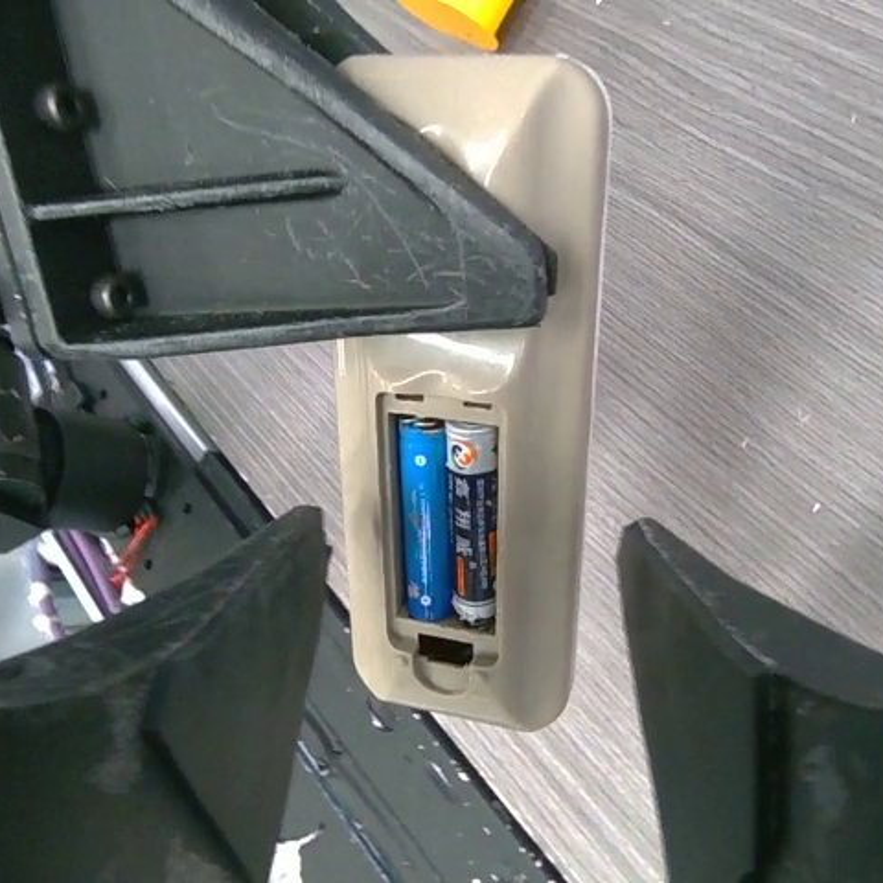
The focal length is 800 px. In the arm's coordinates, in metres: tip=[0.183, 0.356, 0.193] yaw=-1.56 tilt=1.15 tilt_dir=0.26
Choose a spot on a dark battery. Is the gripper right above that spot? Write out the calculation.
Dark battery: pixel (468, 436)
Spot straight below the gripper: (470, 534)
Error right in the image ≈ 0.006 m
Error up in the image ≈ 0.016 m
Image right, in the arm's axes = (cos(yaw), sin(yaw)) = (cos(-1.56), sin(-1.56)) = (0.011, -1.000)
Image up, in the arm's axes = (-sin(yaw), cos(yaw)) = (1.000, 0.011)
Move = error right * image right + error up * image up = 0.006 * (0.011, -1.000) + 0.016 * (1.000, 0.011) = (0.016, -0.006) m
Goal = tip + move = (0.183, 0.356) + (0.016, -0.006) = (0.199, 0.350) m
Distance to move = sqrt(0.016^2 + (-0.006)^2) = 0.017 m
Lined up (within 0.02 m)? 0.017 < 0.02, so yes
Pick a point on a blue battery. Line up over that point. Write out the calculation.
Blue battery: pixel (420, 433)
Spot straight below the gripper: (470, 534)
Error right in the image ≈ -0.003 m
Error up in the image ≈ 0.017 m
Image right, in the arm's axes = (cos(yaw), sin(yaw)) = (cos(-1.56), sin(-1.56)) = (0.011, -1.000)
Image up, in the arm's axes = (-sin(yaw), cos(yaw)) = (1.000, 0.011)
Move = error right * image right + error up * image up = -0.003 * (0.011, -1.000) + 0.017 * (1.000, 0.011) = (0.017, 0.003) m
Goal = tip + move = (0.183, 0.356) + (0.017, 0.003) = (0.200, 0.359) m
Distance to move = sqrt(0.017^2 + 0.003^2) = 0.017 m
Lined up before moving (within 0.02 m)? 0.017 < 0.02, so yes
